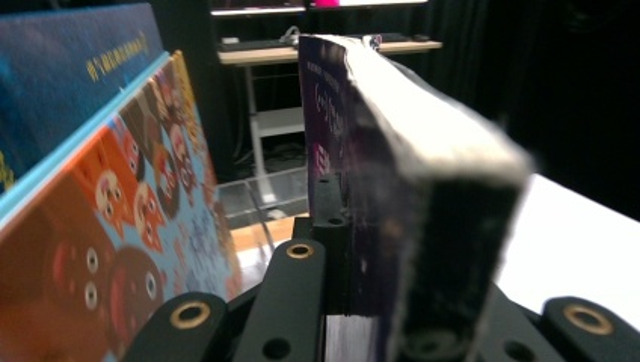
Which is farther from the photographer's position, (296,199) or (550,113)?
(550,113)

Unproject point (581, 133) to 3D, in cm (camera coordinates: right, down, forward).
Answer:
(101.6, -18.8, 126.5)

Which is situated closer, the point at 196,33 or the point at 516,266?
the point at 516,266

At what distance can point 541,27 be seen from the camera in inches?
49.44

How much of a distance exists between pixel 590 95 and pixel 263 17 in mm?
1494

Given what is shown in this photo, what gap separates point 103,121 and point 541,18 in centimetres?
156.6

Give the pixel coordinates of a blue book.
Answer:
[68,68]

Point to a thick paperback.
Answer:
(421, 174)

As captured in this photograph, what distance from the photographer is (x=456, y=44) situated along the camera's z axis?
2328mm

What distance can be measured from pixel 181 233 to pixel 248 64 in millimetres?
1294

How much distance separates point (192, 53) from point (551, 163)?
1653mm

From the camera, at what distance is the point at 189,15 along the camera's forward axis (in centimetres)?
139.2

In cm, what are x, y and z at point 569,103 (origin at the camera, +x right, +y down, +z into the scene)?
(98.8, -31.1, 128.9)

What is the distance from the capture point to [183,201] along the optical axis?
20.0 cm

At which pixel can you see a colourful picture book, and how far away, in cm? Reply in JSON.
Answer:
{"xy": [136, 210], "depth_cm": 13.1}

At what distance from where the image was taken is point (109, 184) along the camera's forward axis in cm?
11.3

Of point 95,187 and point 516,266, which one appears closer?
point 95,187

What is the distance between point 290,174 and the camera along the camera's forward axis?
1.213 ft

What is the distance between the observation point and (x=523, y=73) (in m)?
1.332

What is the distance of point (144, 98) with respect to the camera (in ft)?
0.531
